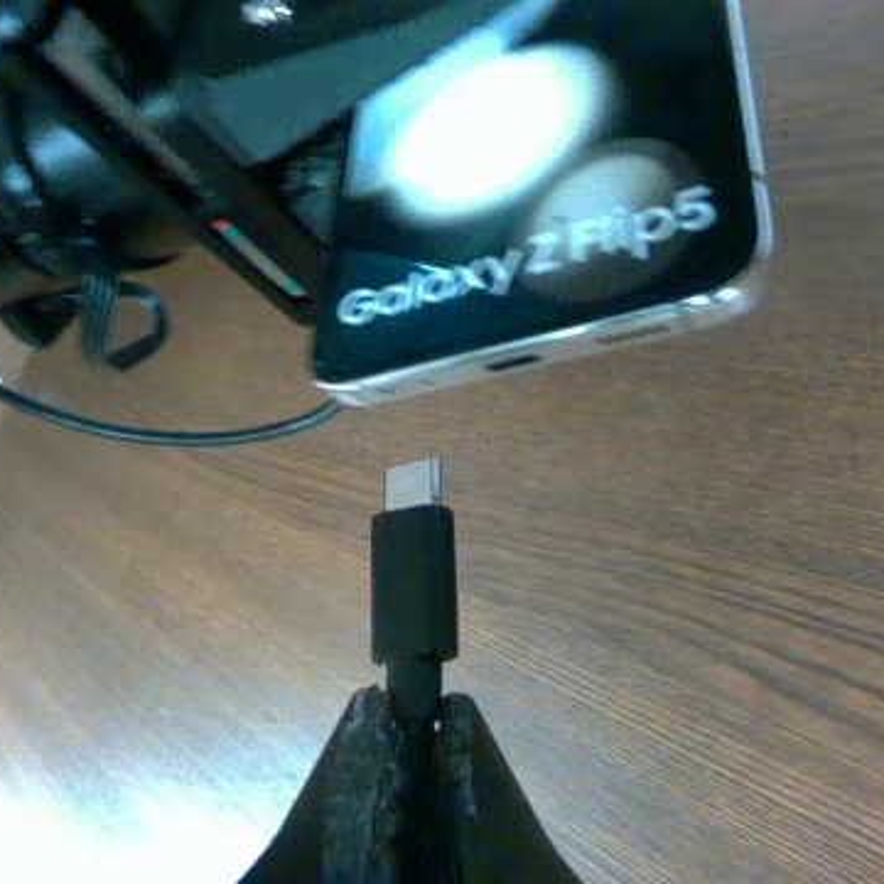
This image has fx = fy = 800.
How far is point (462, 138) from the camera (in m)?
0.13
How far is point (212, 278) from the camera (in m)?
0.59
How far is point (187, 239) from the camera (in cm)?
19.6
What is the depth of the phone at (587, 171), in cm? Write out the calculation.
True size ≈ 6.8 cm
Edge pixels: (334, 228), (758, 134)
Apparent size = sqrt((758 - 334)^2 + (228 - 134)^2) = 434 px
Distance = focal length * true size / apparent size = 800 * 6.8 / 434 = 12.5 cm
